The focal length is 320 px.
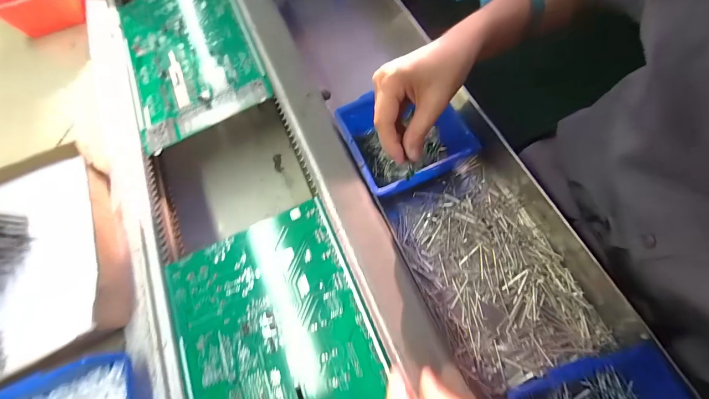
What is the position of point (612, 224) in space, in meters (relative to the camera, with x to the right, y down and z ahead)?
(0.241, 0.024, 0.298)

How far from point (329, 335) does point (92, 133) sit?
44.3 cm

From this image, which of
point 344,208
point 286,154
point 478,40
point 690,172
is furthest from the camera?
point 286,154

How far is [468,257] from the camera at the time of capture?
348 mm

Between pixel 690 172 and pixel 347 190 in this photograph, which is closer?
pixel 690 172

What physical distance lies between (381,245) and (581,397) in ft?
0.726

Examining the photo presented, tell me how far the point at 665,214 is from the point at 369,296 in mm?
233

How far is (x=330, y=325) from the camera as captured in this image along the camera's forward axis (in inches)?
11.89

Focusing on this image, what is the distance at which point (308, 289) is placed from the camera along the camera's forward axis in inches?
12.56

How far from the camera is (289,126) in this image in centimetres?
39.1

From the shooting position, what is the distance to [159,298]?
1.097 ft

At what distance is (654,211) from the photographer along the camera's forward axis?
0.764ft

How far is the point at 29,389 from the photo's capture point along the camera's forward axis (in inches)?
10.66

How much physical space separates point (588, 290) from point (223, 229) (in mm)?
451

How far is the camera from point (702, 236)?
0.700 ft

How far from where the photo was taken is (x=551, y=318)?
12.60 inches

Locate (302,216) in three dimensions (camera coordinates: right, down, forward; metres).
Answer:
(-0.057, 0.018, 0.349)

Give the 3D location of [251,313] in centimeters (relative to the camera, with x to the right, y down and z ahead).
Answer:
(-10.2, 11.3, 31.6)

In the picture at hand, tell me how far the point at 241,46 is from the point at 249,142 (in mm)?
139

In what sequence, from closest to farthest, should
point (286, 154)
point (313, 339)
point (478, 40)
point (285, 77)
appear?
1. point (478, 40)
2. point (313, 339)
3. point (285, 77)
4. point (286, 154)

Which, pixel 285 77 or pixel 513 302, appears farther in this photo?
pixel 285 77

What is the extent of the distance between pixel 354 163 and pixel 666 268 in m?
0.267
